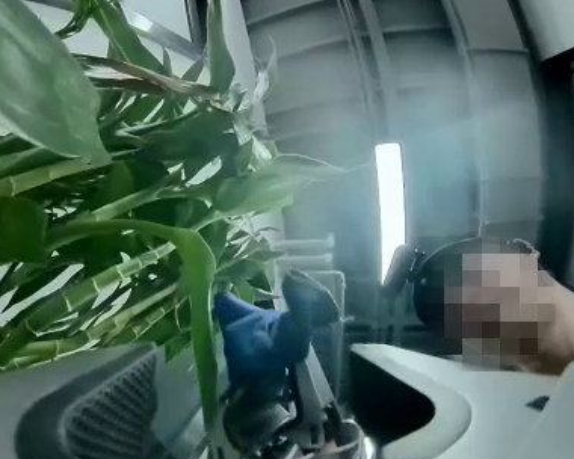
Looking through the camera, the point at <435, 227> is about 89.9 in away.
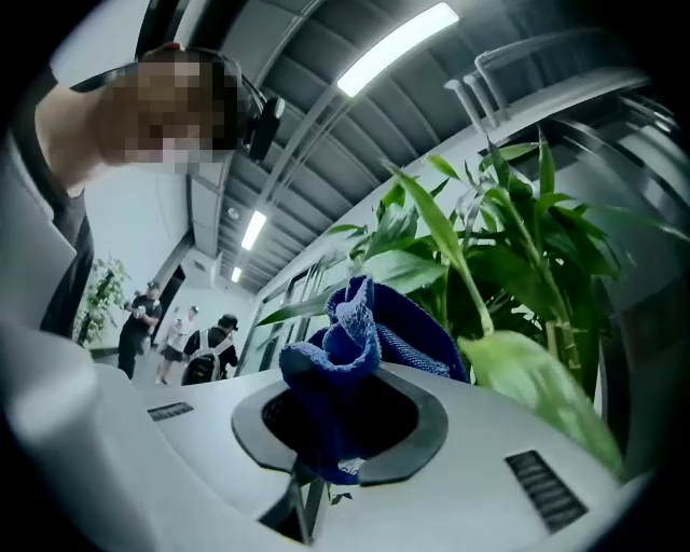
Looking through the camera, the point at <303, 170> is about 87.7 in away.
